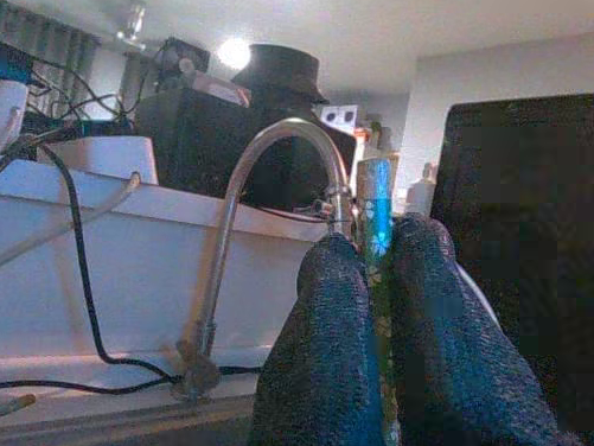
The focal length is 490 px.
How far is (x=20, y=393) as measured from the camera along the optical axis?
1.512 ft

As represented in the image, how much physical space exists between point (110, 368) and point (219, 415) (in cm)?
12.6

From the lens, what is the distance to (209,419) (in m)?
0.498

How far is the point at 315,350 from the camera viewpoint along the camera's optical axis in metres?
0.064

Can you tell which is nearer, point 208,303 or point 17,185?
point 17,185

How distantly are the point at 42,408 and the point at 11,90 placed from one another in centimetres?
29.0

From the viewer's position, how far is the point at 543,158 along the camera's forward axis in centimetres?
51.9

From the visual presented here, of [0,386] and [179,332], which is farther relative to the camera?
[179,332]

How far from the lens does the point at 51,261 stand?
0.470 metres

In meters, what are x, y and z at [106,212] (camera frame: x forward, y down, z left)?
(0.476, -0.009, 0.187)

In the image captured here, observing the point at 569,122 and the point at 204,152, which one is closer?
the point at 569,122

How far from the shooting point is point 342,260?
0.086 meters

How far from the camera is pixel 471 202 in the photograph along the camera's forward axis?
22.93 inches

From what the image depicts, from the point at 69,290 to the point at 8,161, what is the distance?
0.450 feet

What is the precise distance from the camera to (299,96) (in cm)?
73.4

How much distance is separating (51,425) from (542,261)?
20.22 inches

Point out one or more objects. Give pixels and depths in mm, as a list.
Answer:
- thin blue-green patterned stick [375, 204]: 99 mm

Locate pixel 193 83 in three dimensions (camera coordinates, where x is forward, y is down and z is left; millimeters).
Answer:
(640, -184, 137)
